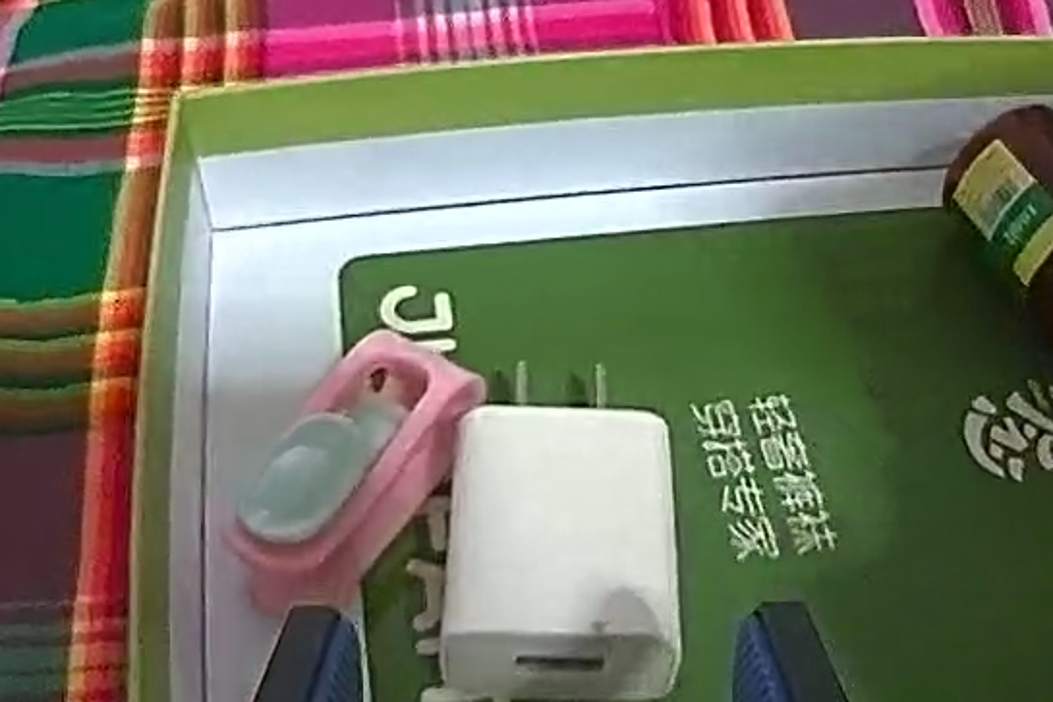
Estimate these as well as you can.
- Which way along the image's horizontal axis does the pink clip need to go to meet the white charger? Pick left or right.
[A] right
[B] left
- A
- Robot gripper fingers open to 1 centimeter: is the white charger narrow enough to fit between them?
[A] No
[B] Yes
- A
